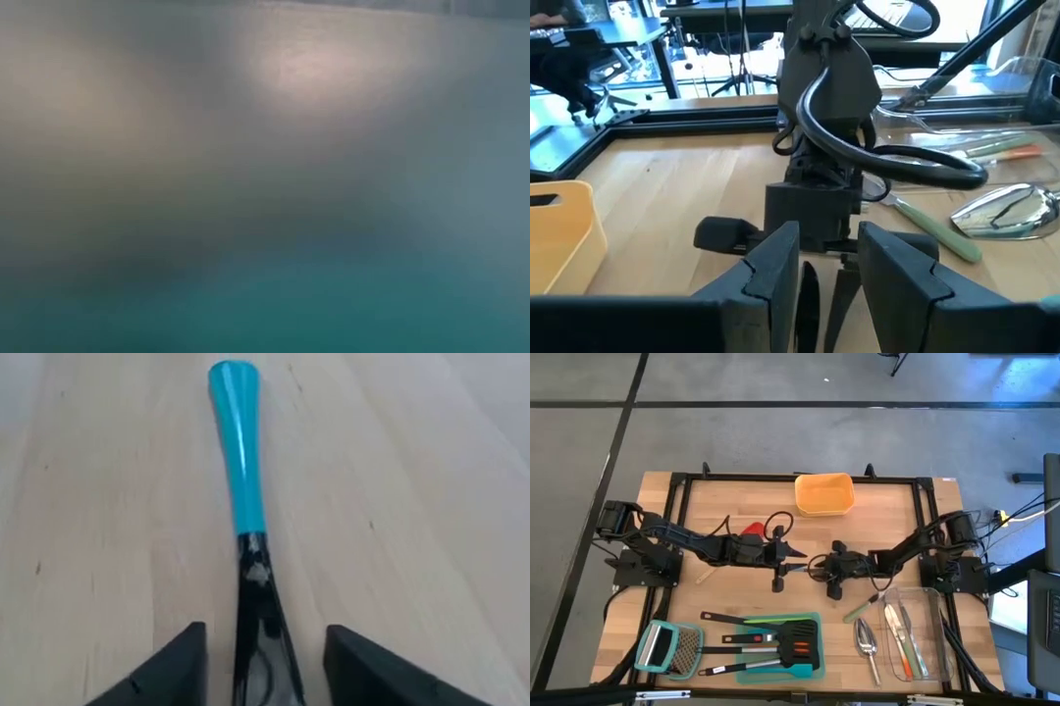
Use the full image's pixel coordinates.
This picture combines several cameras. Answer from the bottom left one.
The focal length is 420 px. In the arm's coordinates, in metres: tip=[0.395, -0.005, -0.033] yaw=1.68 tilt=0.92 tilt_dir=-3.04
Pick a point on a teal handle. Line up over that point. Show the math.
Teal handle: at (237, 450)
Where the gripper would land: (273, 646)
Offset right in the picture ≈ -0.010 m
Offset up in the picture ≈ 0.058 m
Picture right, in the arm's axes = (cos(yaw), sin(yaw)) = (cos(1.68), sin(1.68)) = (-0.109, 0.994)
Picture up, in the arm's axes = (-sin(yaw), cos(yaw)) = (-0.994, -0.109)
Move = offset right × picture right + offset up × picture up = -0.010 × (-0.109, 0.994) + 0.058 × (-0.994, -0.109) = (-0.057, -0.016) m
Target = tip + move = (0.395, -0.005) + (-0.057, -0.016) = (0.338, -0.021) m
Length of the move = √((-0.057)² + (-0.016)²) = 0.059 m
Lined up to begin with (within 0.02 m)? 0.059 ≥ 0.02, so no
